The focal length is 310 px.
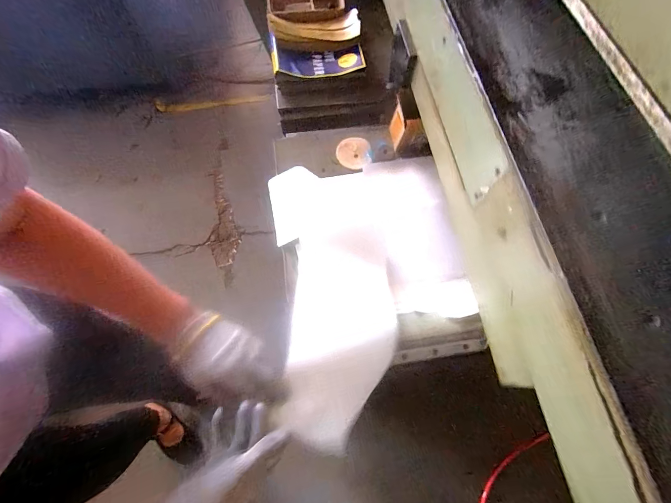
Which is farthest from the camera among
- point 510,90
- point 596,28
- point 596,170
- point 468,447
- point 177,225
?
point 177,225

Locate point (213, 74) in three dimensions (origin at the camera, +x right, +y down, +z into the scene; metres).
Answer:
(-0.710, -1.028, 1.782)

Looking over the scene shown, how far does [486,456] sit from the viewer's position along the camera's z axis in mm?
1070

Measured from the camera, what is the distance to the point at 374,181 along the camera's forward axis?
0.867 m

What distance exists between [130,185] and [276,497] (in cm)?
140.2

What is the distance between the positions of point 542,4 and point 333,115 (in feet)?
2.030

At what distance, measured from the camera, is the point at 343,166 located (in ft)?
2.909

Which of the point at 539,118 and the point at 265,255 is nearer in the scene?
the point at 539,118

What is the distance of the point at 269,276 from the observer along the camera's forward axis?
1272mm

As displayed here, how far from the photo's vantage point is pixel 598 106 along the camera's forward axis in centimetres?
46.8

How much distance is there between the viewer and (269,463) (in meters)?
1.113

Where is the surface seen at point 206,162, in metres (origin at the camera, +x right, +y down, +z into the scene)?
(-0.614, -0.423, 1.465)

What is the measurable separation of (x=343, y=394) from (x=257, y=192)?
1110 mm

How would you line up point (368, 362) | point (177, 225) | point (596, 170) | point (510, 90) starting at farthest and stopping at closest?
point (177, 225), point (368, 362), point (510, 90), point (596, 170)

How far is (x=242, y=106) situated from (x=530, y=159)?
149.5 cm

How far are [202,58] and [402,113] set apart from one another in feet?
4.835

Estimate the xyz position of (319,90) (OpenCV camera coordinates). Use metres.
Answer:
(-0.053, -0.528, 1.010)

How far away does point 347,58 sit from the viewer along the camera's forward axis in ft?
3.270

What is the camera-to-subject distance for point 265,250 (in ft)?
4.319

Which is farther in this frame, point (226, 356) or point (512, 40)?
point (512, 40)

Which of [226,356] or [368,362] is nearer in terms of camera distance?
[226,356]

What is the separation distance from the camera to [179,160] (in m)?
1.460

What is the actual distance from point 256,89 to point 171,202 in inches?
28.44
